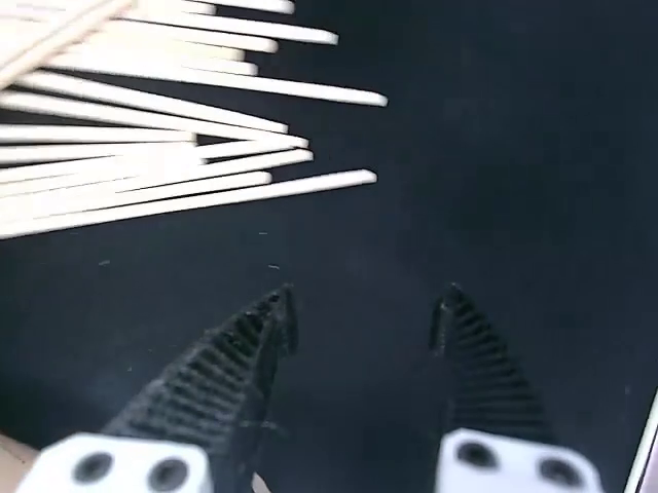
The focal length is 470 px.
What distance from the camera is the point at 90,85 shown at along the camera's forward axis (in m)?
0.21

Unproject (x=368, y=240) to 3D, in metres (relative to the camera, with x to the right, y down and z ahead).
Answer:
(0.023, 0.001, 0.236)

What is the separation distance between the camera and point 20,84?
0.20 m

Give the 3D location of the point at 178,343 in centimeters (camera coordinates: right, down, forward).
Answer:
(-7.2, 5.2, 23.2)

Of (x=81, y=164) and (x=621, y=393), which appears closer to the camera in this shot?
(x=81, y=164)

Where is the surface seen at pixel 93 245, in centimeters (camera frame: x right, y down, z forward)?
(-10.8, 0.3, 21.9)

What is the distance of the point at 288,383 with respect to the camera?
0.796 feet

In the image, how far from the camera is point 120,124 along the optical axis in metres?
0.21

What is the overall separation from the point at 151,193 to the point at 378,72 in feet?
0.40

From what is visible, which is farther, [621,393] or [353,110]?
[621,393]

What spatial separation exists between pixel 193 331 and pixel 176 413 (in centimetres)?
14.9

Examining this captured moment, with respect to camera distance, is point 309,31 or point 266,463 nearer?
point 309,31

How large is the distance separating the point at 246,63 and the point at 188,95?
0.098 ft

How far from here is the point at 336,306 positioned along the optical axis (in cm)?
23.9

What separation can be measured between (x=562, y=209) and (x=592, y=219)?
0.02 m

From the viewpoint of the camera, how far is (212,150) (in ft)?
0.71

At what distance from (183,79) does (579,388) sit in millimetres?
263

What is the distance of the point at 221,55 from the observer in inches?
8.31

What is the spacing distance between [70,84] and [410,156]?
0.16 m

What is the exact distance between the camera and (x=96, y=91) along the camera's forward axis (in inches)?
8.19

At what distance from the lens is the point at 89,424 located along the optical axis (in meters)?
0.23
